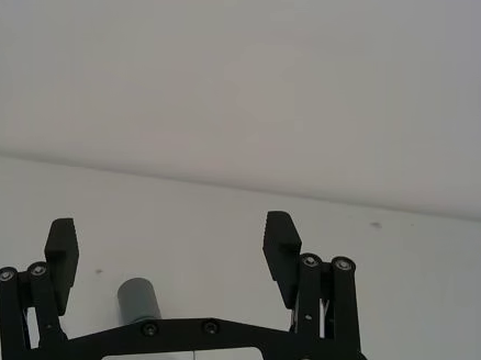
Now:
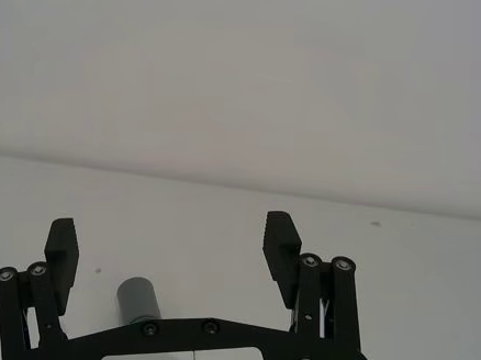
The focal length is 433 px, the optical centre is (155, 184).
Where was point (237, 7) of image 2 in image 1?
[237, 8]
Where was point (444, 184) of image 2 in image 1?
[444, 185]
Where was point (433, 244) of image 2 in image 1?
[433, 244]
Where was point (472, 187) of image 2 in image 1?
[472, 187]
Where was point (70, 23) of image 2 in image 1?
[71, 24]
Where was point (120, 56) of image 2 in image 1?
[120, 57]
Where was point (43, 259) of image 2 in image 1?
[43, 259]
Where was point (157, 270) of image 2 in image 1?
[157, 270]
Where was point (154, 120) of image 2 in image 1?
[154, 121]
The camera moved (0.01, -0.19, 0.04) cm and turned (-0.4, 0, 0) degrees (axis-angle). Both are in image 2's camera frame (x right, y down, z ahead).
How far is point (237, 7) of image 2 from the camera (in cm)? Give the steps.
In image 1: (237, 8)
Lens distortion: small
Corrected for the turn = (237, 8) rotated by (0.4, 0, 0) degrees = (237, 4)
Shift in y = 4 - 7 = -3 px, too small to triangulate
Depth ~ 37.7 cm
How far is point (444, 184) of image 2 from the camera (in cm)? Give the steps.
In image 1: (444, 185)
Lens distortion: small
Corrected for the turn = (444, 185) rotated by (0.4, 0, 0) degrees = (444, 182)
Shift in y = 182 - 184 = -2 px, too small to triangulate
Depth ~ 41.9 cm
